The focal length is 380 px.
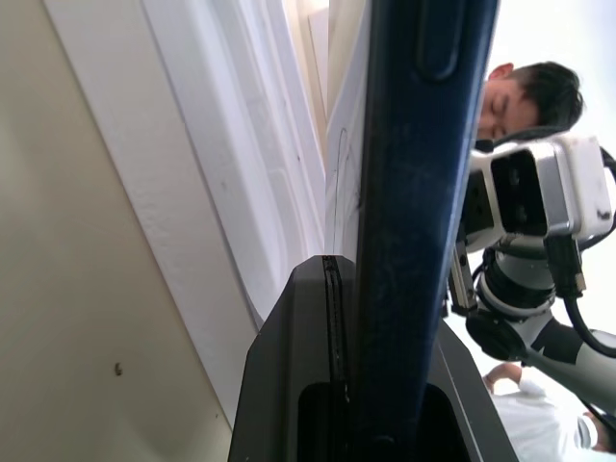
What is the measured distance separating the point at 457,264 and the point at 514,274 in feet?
0.45

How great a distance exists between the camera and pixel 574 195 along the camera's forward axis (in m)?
0.16

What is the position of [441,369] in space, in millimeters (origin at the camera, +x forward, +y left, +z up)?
(63, -22, -23)

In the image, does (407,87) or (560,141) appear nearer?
(407,87)

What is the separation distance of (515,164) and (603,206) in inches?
1.50

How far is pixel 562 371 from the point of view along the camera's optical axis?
31.1 cm

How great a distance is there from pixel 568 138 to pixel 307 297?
0.15m

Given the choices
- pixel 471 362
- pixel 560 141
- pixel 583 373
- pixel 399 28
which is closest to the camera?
pixel 399 28

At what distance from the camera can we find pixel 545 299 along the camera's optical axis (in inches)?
12.38

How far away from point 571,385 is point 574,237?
22.0cm

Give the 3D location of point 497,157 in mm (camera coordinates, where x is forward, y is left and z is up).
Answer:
(186, -93, 37)

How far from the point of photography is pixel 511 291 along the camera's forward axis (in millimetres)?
314

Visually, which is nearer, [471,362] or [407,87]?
[407,87]

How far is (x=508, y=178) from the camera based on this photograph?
180 mm

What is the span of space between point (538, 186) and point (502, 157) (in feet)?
0.09

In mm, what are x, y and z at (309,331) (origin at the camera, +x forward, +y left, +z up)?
(64, 0, -17)

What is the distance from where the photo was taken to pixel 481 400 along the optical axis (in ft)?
0.20

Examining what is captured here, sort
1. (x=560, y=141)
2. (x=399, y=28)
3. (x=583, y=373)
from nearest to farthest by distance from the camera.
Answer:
(x=399, y=28)
(x=560, y=141)
(x=583, y=373)

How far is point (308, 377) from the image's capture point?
58mm

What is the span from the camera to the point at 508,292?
0.32 meters

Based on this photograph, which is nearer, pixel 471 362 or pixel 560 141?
pixel 471 362

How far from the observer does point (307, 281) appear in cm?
7.5

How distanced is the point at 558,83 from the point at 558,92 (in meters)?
0.02
